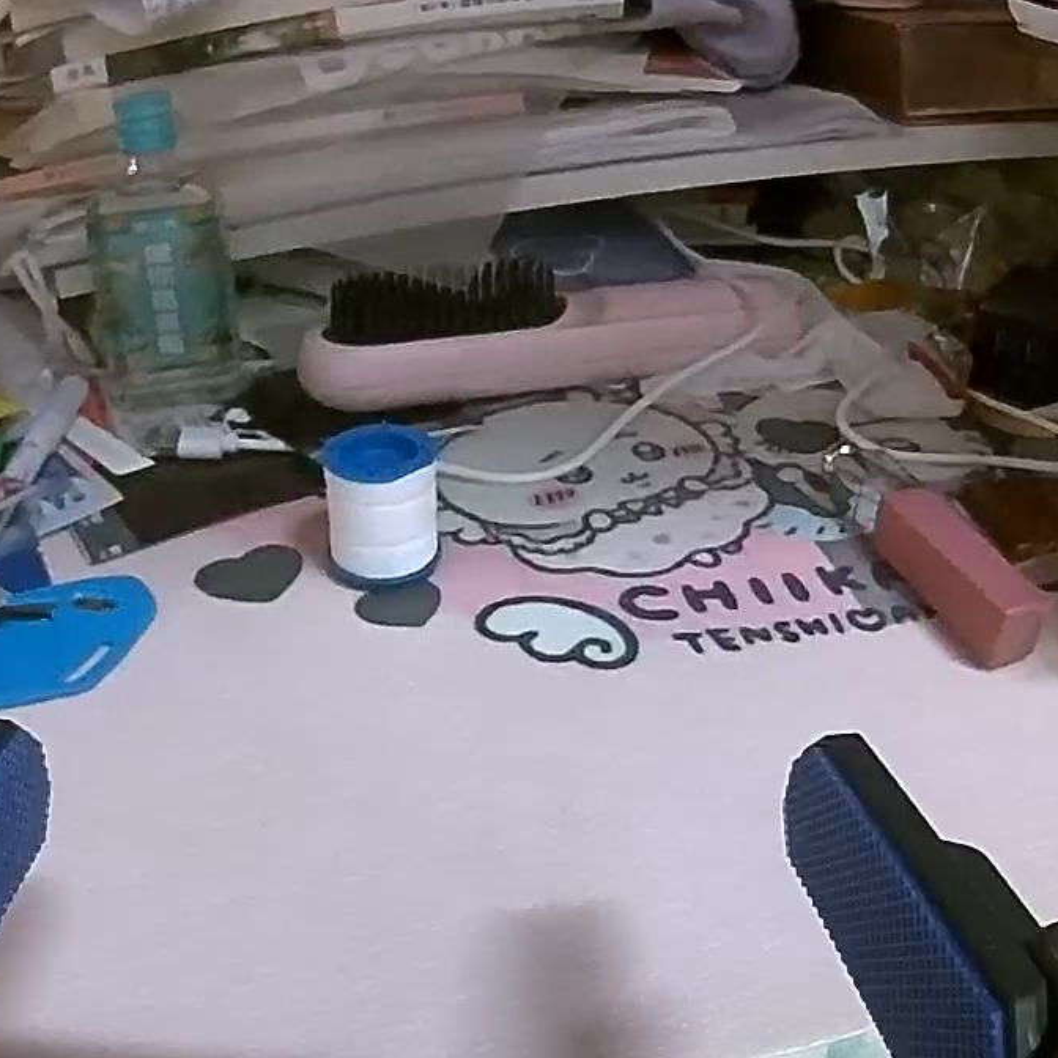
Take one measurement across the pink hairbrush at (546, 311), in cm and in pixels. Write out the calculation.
Real size: about 4.4 cm
Opposite edges: (542, 267), (553, 388)
Apparent size = sqrt((553 - 542)^2 + (388 - 267)^2) = 121 px
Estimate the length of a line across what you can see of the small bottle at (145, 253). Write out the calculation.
Real size: about 4.9 cm
Opposite edges: (90, 260), (223, 245)
Apparent size = sqrt((223 - 90)^2 + (260 - 245)^2) = 134 px
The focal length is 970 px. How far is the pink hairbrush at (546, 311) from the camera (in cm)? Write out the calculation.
Depth = focal length * real size / apparent size = 970 * 4.4 / 121 = 35.3 cm
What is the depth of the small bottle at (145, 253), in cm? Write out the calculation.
Depth = focal length * real size / apparent size = 970 * 4.9 / 134 = 35.5 cm
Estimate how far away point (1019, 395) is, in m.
0.33
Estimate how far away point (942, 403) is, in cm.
32.8
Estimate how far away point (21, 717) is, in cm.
21.0
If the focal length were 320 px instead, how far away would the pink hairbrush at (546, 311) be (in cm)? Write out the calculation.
Depth = focal length * real size / apparent size = 320 * 4.4 / 121 = 11.6 cm
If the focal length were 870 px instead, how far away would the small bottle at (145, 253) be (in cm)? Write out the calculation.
Depth = focal length * real size / apparent size = 870 * 4.9 / 134 = 31.8 cm
